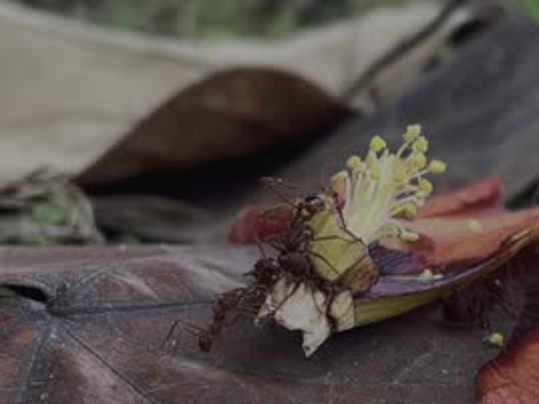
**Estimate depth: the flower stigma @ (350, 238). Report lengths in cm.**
Approx. 17.3 cm.

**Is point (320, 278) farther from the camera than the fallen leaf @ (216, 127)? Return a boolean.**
False

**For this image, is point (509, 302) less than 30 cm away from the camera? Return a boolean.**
True

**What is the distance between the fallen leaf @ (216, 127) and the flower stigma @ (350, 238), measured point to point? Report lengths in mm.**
Approx. 128 mm.

